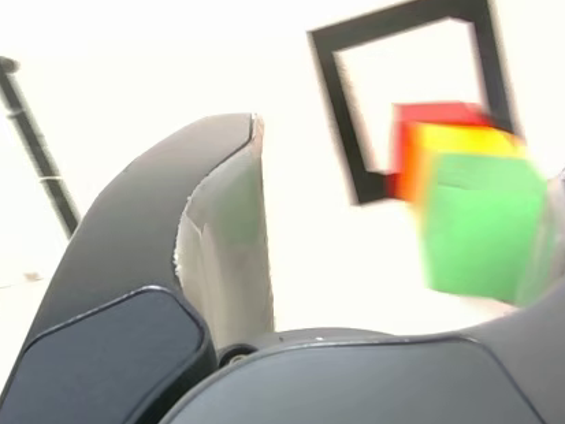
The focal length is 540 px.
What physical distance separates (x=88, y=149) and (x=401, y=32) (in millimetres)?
196

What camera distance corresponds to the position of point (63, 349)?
6.8 centimetres

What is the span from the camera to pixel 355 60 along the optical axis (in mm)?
279

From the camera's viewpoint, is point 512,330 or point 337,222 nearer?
point 512,330

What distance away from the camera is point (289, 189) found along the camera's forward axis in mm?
316

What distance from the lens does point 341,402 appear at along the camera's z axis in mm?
56

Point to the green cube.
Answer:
(482, 222)

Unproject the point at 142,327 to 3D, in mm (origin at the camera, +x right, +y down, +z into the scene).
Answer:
(-18, 15, 70)

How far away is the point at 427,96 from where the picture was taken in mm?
282

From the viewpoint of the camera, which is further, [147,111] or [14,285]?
[14,285]

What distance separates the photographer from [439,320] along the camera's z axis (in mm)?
340

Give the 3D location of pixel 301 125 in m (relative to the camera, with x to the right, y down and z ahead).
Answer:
(0.011, -0.049, 0.298)

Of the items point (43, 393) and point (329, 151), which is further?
point (329, 151)

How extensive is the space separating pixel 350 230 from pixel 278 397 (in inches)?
10.51

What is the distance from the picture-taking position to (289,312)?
35.2 centimetres

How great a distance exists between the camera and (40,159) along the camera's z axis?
33.0 cm

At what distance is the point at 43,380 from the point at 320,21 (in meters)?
0.245

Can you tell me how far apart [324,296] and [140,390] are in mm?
285
